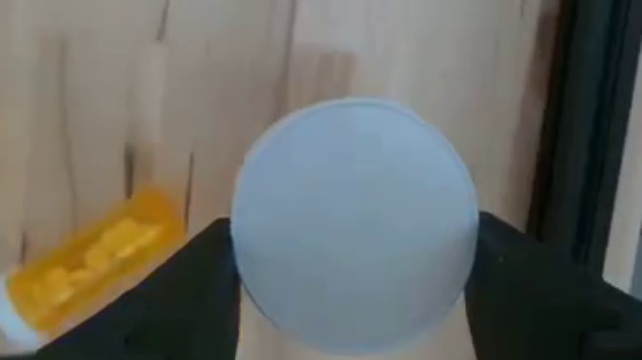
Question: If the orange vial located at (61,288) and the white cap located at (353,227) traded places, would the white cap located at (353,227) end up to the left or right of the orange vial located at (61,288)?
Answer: left

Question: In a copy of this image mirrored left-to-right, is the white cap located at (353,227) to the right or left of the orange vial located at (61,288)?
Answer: left

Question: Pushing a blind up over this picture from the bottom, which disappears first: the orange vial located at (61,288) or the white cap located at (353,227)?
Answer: the orange vial

